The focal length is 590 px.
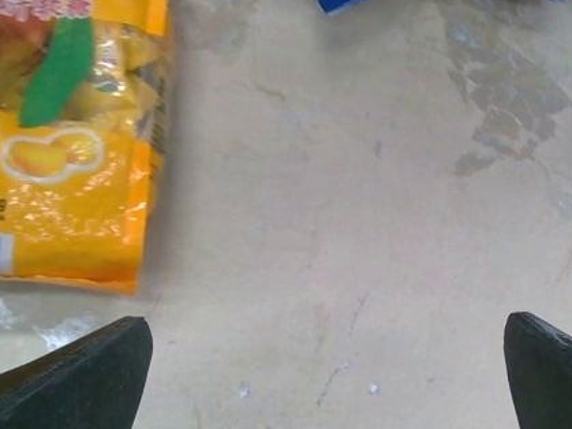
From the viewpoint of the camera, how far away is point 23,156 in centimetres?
22.9

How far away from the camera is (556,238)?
366mm

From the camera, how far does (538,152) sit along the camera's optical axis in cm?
37.8

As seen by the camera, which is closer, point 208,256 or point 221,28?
point 208,256

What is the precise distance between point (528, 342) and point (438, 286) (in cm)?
21.8

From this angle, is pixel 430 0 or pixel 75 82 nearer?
pixel 75 82

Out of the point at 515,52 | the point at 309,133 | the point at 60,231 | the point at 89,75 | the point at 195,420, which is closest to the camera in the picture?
the point at 60,231

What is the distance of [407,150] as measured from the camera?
35.1 centimetres

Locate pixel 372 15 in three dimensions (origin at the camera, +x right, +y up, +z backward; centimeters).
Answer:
(5.5, 12.4, -36.6)

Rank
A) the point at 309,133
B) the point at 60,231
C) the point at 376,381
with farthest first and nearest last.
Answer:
1. the point at 309,133
2. the point at 376,381
3. the point at 60,231

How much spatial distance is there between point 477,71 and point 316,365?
0.716 feet

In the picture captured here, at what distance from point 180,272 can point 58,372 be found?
0.20 meters

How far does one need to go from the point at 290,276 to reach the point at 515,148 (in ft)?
0.58

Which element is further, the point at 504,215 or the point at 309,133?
the point at 504,215

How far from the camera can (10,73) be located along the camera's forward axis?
239 millimetres

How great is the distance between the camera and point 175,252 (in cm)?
30.3

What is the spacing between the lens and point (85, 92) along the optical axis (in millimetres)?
249

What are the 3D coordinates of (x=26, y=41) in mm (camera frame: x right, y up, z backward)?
(-102, 69, -248)

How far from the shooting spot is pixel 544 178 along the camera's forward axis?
0.37 m

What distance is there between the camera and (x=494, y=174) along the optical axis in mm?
364

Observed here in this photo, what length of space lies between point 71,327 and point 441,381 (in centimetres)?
19.6

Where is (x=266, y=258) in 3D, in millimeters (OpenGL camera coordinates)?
(-9, -24, -314)

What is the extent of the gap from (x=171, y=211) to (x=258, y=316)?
6.9 centimetres
